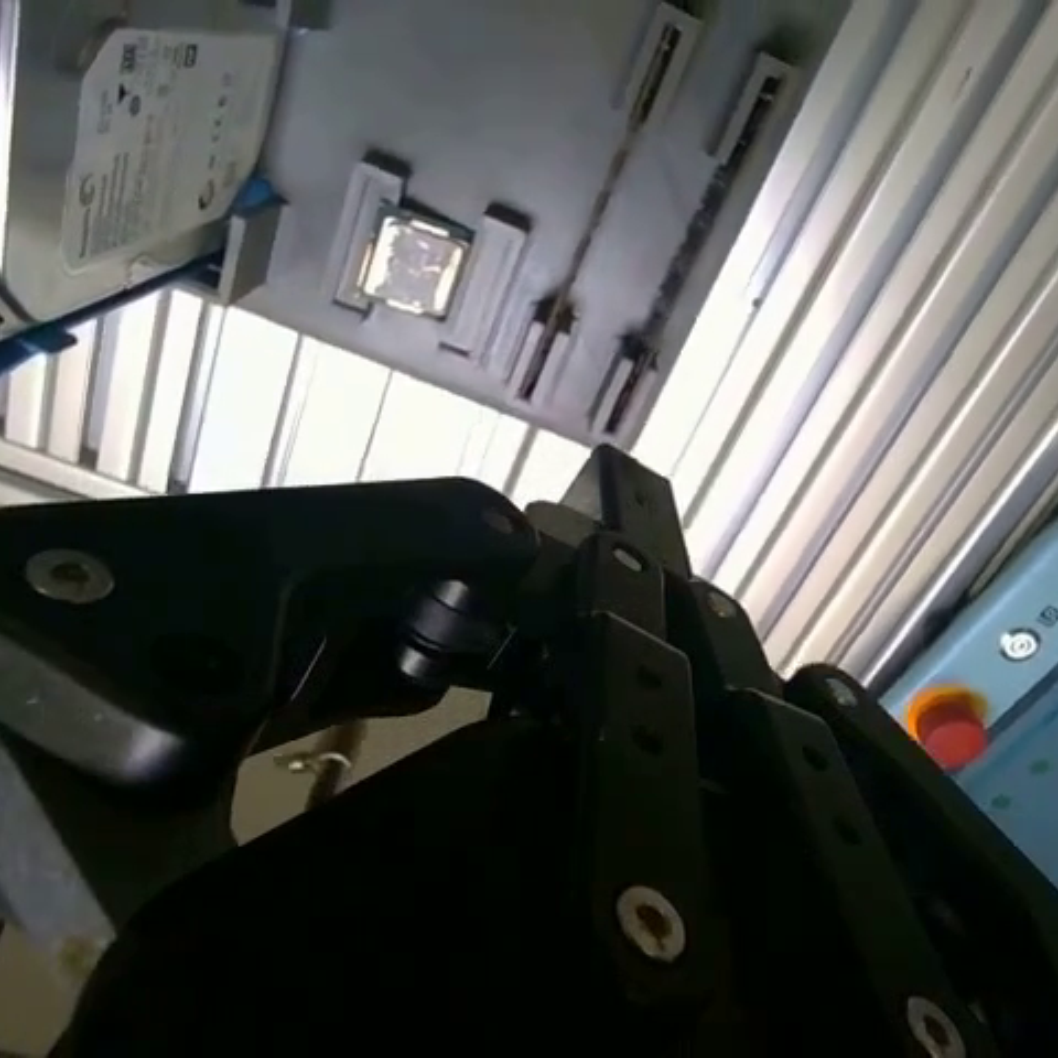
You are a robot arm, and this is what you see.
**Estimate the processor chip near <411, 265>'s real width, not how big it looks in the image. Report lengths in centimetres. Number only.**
3.3

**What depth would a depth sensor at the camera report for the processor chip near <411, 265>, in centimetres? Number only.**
32.3

